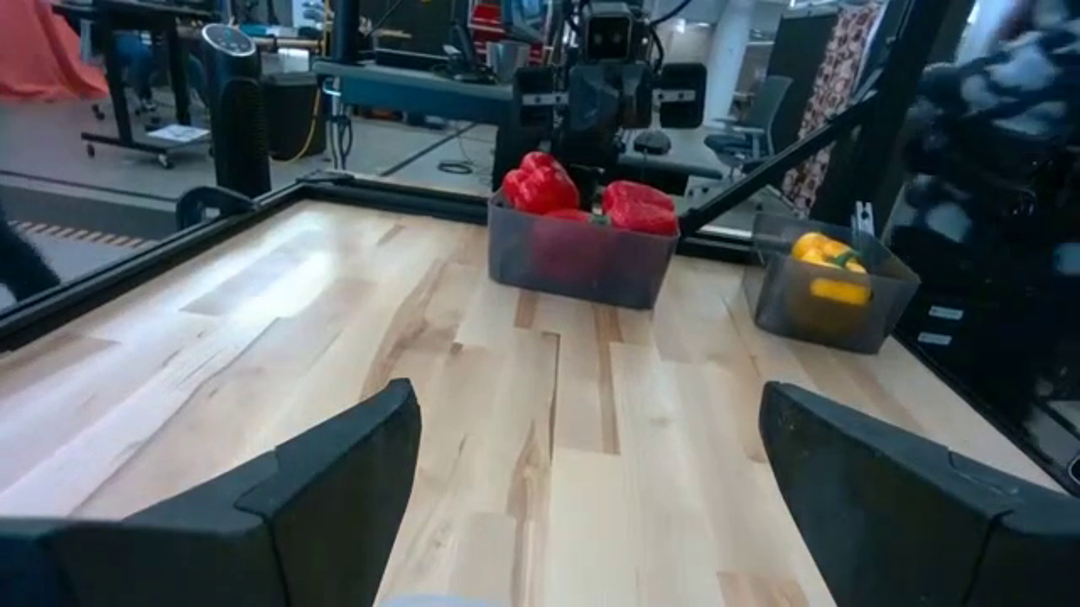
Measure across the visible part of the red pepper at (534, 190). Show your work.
Real size ≈ 8.0 cm
Edge pixels: (503, 190), (576, 190)
Size in the image = 576 − 503 = 73 px
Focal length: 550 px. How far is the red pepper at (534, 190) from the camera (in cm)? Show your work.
Distance = focal length × real size ÷ size in the image = 550 × 8.0 ÷ 73 = 60.3 cm
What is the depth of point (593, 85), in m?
0.499
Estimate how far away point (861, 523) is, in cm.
7.7
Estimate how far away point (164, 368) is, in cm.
36.5
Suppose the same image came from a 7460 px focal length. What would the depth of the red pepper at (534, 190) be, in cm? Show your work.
Distance = focal length × real size ÷ size in the image = 7460 × 8.0 ÷ 73 = 817.5 cm
